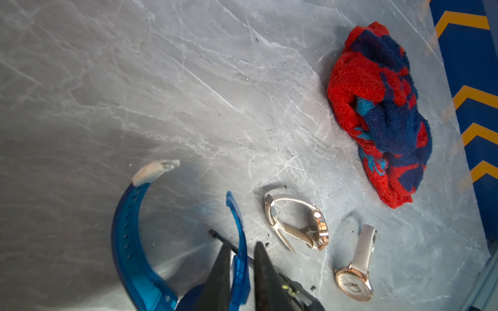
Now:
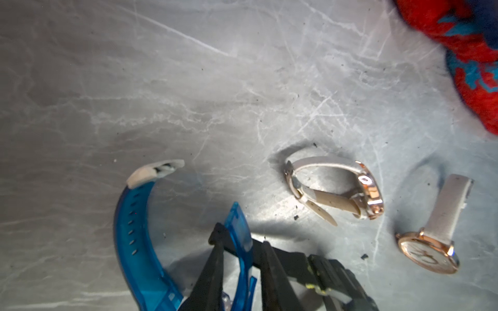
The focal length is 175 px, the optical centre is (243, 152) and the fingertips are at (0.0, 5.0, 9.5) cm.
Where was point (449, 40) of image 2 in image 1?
[359, 140]
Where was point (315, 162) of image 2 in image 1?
[287, 197]
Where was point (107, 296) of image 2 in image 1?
out of view
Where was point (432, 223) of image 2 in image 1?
[356, 258]
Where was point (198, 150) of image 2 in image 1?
[203, 171]
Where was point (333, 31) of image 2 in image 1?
[301, 117]
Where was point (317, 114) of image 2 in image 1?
[288, 165]
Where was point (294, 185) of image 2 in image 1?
[270, 213]
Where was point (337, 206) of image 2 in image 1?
[298, 236]
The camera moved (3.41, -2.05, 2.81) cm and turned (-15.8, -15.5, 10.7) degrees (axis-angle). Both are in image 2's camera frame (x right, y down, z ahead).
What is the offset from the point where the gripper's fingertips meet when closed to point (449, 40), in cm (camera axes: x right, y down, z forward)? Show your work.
Match in image 1: (359, 140)
Lens distortion: small
Without the rotation = (359, 140) rotated by (15.8, 15.5, -10.7) degrees = (450, 42)
Shift in y = 42 - 40 = 2 px, too small to triangulate
Estimated depth ≈ 11.9 cm
Right of the camera ≈ 14.1 cm
Down from the camera ≈ -7.2 cm
Offset = (right, down, depth) - fingertips = (14.1, -7.2, 11.9) - (0.0, 5.0, 9.5) = (14.1, -12.2, 2.4) cm
Between the fingers? no
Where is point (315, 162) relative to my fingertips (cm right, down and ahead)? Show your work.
Match in image 1: (287, 197)
Lens distortion: small
Without the rotation = (287, 197) rotated by (15.8, 15.5, -10.7) degrees = (344, 136)
Shift in x = 344 - 315 = 29 px
Pixels from centre = 344 - 243 = 101 px
Depth = (focal length × move right - pixels from centre × move ahead) / shift = (175 × 3.41 - 101 × 2.81) / 29 = (596.75 - 283.81) / 29 = 312.94 / 29 = 10.8 cm
Right of the camera = (x - centre x) × depth / focal length = (315 - 243) × 10.8 / 175 = 4.4 cm
Down from the camera = (y - centre y) × depth / focal length = (162 - 152) × 10.8 / 175 = 0.6 cm
Offset = (right, down, depth) - fingertips = (4.4, 0.6, 10.8) - (0.0, 5.0, 9.5) = (4.4, -4.4, 1.3) cm
Between the fingers? no
